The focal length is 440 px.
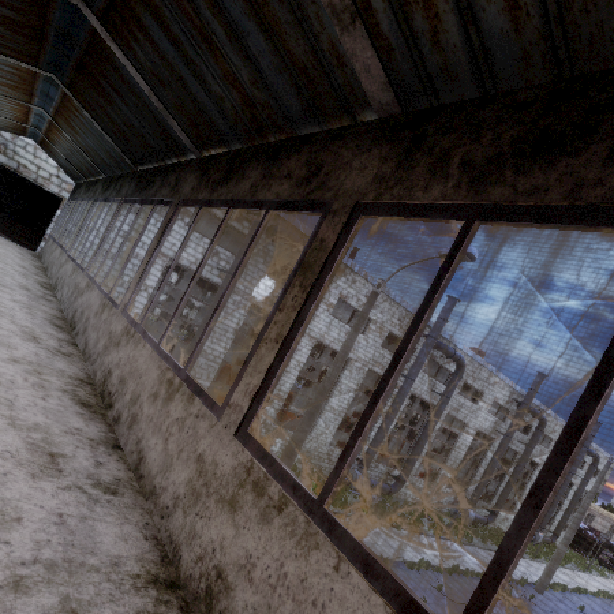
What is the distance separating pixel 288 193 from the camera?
10.7ft

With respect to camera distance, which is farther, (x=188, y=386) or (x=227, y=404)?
(x=188, y=386)

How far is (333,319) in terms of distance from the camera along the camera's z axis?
23611 millimetres

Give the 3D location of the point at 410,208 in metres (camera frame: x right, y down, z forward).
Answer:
(0.50, -0.48, 2.28)

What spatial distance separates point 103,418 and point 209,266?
51.2 ft

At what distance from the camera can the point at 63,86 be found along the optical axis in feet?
22.9

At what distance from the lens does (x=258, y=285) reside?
20.6 meters

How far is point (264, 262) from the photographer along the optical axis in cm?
2051

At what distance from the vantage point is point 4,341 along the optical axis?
4468 mm

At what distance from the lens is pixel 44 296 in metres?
8.13

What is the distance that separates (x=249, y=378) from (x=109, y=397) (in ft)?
7.53

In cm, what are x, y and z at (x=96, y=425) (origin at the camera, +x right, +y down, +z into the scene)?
(-187, 105, 363)

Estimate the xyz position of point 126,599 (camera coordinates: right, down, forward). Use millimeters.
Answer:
(-857, 1389, 1892)

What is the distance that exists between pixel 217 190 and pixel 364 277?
1984 centimetres

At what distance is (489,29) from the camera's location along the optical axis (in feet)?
6.62

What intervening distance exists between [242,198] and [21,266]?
923 cm

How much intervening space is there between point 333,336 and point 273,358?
21.4m

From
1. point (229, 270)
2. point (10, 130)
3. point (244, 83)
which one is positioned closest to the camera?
point (244, 83)

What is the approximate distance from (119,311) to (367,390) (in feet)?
163

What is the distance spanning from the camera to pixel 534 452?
39.7m

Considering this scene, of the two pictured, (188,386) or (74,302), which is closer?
(188,386)

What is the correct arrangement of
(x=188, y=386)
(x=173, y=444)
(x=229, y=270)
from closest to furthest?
(x=173, y=444) → (x=188, y=386) → (x=229, y=270)

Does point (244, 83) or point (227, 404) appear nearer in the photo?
point (227, 404)
